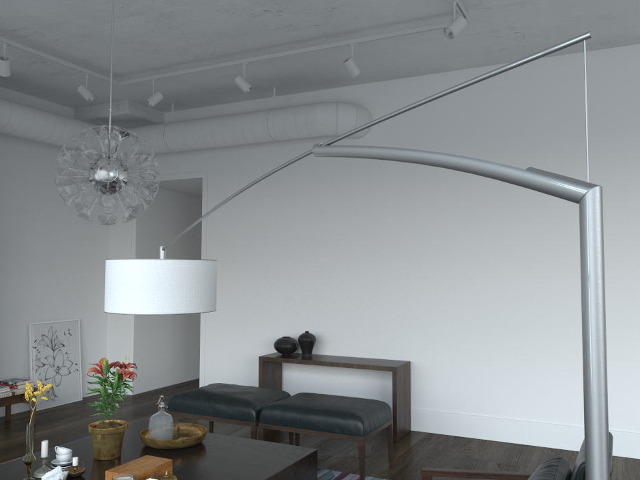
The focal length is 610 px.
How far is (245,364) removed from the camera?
20.5ft

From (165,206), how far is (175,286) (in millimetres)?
5476

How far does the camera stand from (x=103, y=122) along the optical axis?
681 centimetres

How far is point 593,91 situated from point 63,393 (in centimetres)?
591

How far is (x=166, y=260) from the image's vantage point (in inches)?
87.1

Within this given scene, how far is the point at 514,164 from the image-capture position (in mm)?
5164

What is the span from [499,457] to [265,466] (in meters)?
2.29

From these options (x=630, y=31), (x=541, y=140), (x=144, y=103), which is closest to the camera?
(x=630, y=31)

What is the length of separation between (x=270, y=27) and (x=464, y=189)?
2175mm

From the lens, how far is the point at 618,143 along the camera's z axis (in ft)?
15.8

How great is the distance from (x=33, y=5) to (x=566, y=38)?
390 cm

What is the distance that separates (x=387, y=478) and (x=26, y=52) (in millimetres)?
4397

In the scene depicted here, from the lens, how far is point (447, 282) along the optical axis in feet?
17.6

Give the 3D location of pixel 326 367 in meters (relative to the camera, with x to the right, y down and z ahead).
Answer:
(0.06, 1.23, 5.86)

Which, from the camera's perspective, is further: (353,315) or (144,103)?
(144,103)

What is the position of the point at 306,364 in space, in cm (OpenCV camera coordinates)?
(-12, 112, 548)

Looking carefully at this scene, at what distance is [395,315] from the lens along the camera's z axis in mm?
5570

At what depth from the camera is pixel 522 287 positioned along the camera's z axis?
5.09 metres

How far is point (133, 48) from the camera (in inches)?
193

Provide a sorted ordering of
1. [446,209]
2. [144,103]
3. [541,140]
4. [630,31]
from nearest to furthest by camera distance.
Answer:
[630,31]
[541,140]
[446,209]
[144,103]

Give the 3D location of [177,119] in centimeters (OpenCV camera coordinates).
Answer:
(-161, -137, 682)

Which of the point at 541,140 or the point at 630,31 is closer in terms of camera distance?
the point at 630,31
